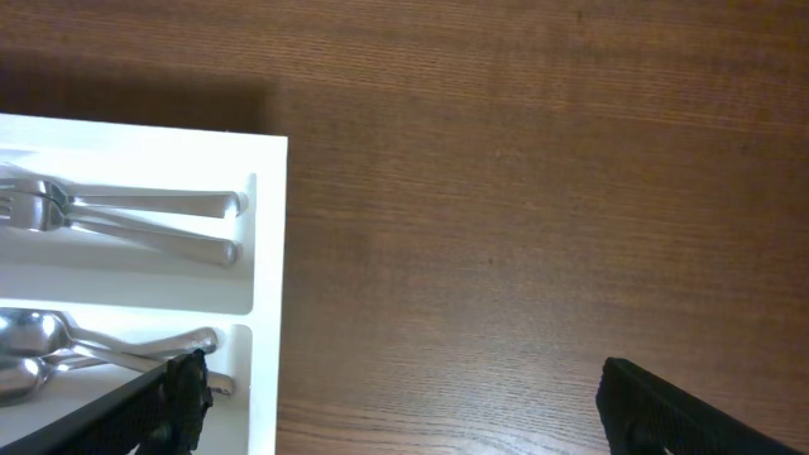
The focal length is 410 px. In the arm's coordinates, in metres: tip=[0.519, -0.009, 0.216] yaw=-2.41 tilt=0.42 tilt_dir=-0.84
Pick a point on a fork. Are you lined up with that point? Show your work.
Fork: pixel (32, 212)
Where the gripper would land: (401, 270)
Error right in the image ≈ -0.273 m
Error up in the image ≈ 0.042 m
Image right, in the arm's axes = (cos(yaw), sin(yaw)) = (cos(-2.41), sin(-2.41)) = (-0.744, -0.668)
Image up, in the arm's axes = (-sin(yaw), cos(yaw)) = (0.668, -0.744)
Move = error right × image right + error up × image up = -0.273 × (-0.744, -0.668) + 0.042 × (0.668, -0.744) = (0.231, 0.151) m
Goal = tip + move = (0.519, -0.009) + (0.231, 0.151) = (0.750, 0.142) m
Length of the move = √(0.231² + 0.151²) = 0.276 m
Lined up (within 0.02 m)? 0.276 ≥ 0.02, so no
